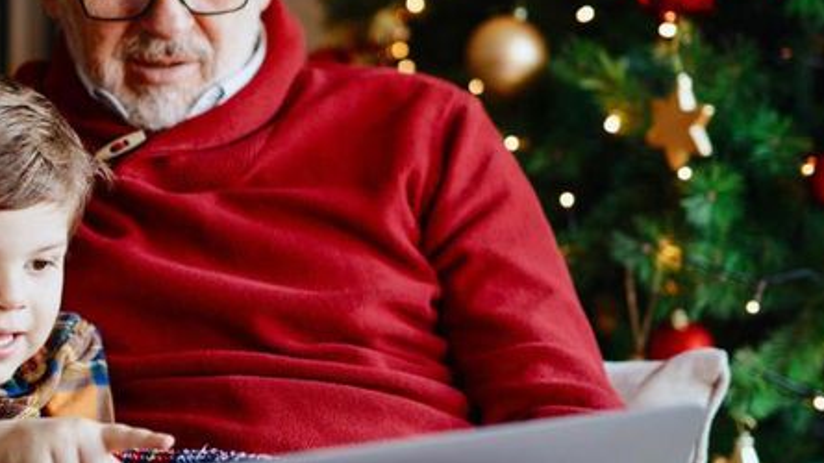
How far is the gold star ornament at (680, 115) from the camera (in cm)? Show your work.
Endpoints: (679, 72), (679, 170)
True size ≈ 11.6 cm
Apparent size = 170 - 72 = 98 px
Focal length ≈ 1760 px
Distance = focal length × true size / apparent size = 1760 × 11.6 / 98 = 208.3 cm
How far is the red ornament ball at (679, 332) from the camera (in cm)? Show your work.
Endpoints: (645, 355), (712, 335)
True size ≈ 8.5 cm
Apparent size = √((712 - 645)² + (355 - 335)²) = 70 px
Distance = focal length × true size / apparent size = 1760 × 8.5 / 70 = 213.7 cm
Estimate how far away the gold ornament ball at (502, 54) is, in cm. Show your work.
Endpoints: (466, 54), (547, 54)
True size ≈ 10.4 cm
Apparent size = 547 - 466 = 81 px
Distance = focal length × true size / apparent size = 1760 × 10.4 / 81 = 226.0 cm
